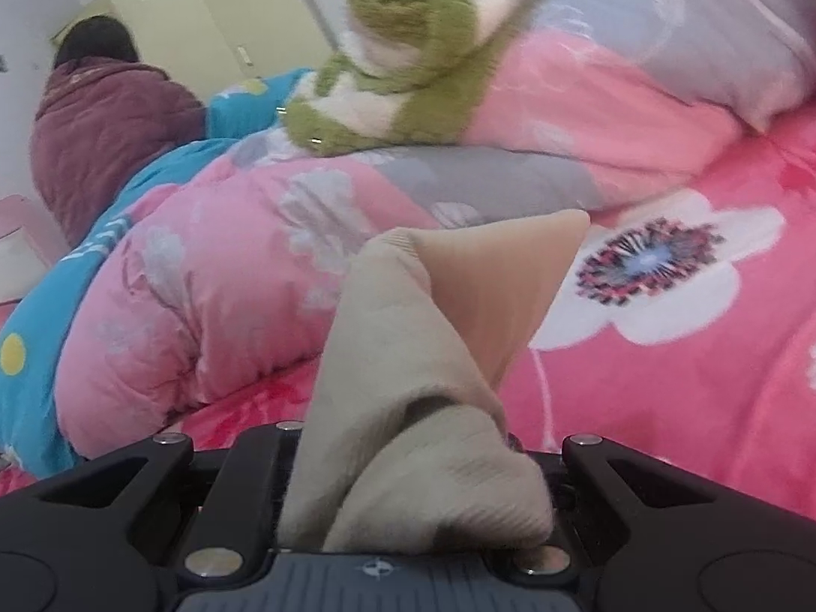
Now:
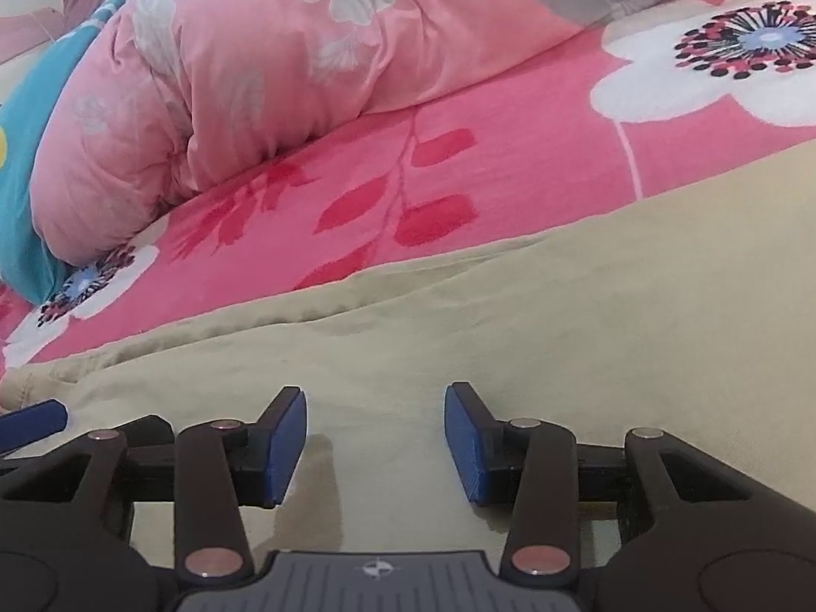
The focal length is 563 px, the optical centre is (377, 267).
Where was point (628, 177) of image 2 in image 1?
[541, 397]
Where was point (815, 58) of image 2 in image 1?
[677, 277]
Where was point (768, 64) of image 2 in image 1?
[642, 288]
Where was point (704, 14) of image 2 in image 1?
[601, 239]
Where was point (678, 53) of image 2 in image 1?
[579, 281]
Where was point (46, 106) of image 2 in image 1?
[63, 321]
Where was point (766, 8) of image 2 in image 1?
[647, 229]
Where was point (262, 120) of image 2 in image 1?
[262, 349]
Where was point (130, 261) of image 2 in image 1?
hidden
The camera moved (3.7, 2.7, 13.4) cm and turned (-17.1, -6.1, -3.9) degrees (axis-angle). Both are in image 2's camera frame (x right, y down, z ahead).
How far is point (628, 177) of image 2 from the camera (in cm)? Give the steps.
In image 1: (541, 397)
Lens distortion: too large to triangulate
Depth by eye: about 22.9 cm
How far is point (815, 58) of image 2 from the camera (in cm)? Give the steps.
In image 1: (677, 277)
Lens distortion: too large to triangulate
Depth by eye: about 22.1 cm
